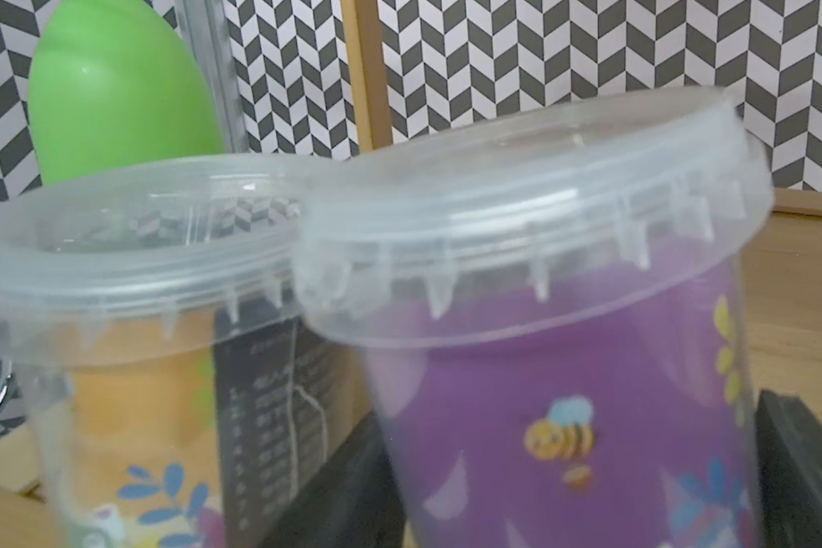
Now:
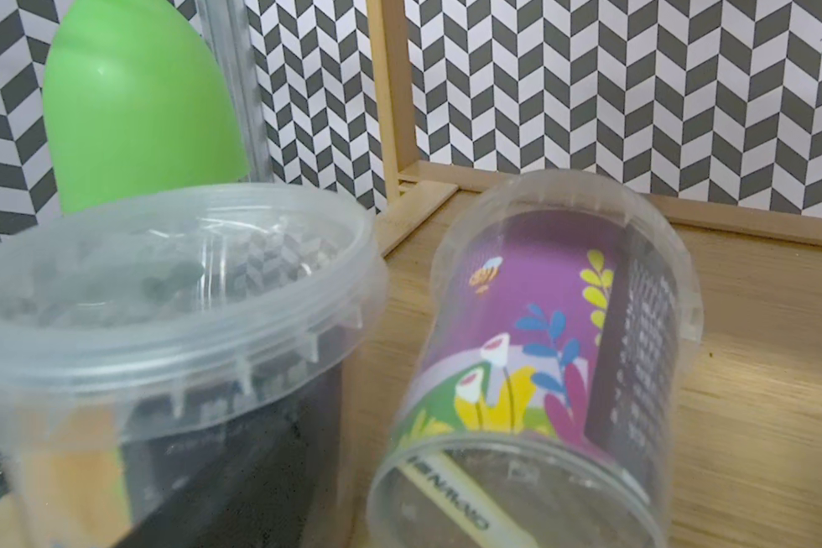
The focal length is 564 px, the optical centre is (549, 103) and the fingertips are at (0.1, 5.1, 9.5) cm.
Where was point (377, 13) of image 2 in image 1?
[351, 18]
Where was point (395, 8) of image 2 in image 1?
[369, 12]
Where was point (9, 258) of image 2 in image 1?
[17, 216]
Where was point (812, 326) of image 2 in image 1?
[755, 276]
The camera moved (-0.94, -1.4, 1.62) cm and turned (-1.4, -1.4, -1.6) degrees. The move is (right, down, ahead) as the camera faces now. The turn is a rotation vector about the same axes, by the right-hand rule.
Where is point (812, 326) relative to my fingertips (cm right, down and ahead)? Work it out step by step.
In image 1: (755, 276)
Lens distortion: small
With the camera's turn undone = (755, 276) rotated by (1.4, 1.4, 1.6) degrees = (764, 268)
Shift in y = 268 - 326 = -58 px
Pixels from centre = 268 - 103 = 165 px
Depth = (focal length * move down - pixels from centre * move ahead) / shift = (564 * (-1.4) - 165 * 1.62) / (-58) = (-789.6 - 267.3) / (-58) = -1056.9 / (-58) = 18.2 cm
Right of the camera ~ 8.4 cm
Down from the camera ~ 6.7 cm
Offset = (right, down, depth) - fingertips = (8.4, 6.7, 18.2) - (0.1, 5.1, 9.5) = (8.3, 1.6, 8.7) cm
Would the fingertips close on that exact spot? no
